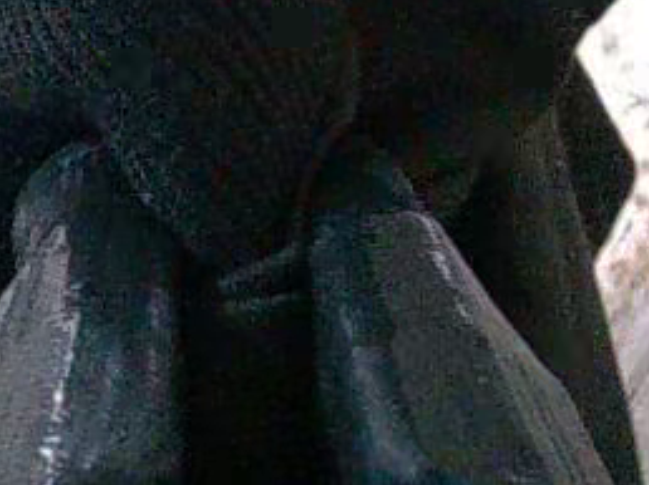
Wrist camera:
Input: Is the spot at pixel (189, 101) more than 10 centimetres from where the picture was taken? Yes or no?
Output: no
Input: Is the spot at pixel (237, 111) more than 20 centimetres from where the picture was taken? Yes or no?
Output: no
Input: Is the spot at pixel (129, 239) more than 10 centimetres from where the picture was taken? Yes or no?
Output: no
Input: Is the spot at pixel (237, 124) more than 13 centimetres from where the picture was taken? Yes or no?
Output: no
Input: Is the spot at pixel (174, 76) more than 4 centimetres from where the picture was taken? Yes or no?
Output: yes
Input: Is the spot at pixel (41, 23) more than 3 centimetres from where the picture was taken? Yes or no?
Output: yes
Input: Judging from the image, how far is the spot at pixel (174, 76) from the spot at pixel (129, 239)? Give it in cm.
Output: 1.2
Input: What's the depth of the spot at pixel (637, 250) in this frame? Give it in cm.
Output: 115.9
